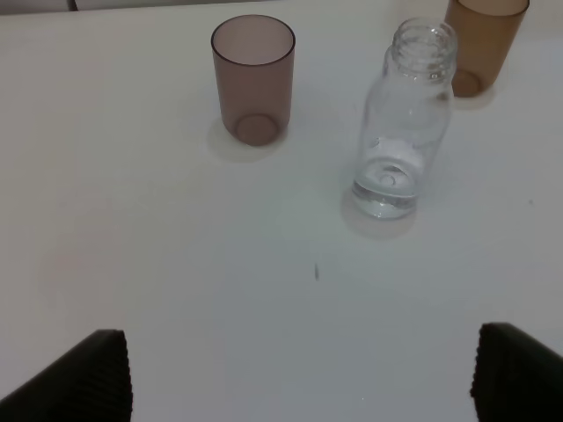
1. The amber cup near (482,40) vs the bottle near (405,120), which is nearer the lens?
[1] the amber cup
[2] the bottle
[2] the bottle
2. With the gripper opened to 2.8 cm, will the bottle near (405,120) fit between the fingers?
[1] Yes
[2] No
[2] No
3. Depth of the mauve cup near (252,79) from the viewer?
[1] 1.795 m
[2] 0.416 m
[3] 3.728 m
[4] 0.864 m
[2] 0.416 m
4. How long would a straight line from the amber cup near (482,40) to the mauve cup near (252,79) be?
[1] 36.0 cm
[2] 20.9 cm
[2] 20.9 cm
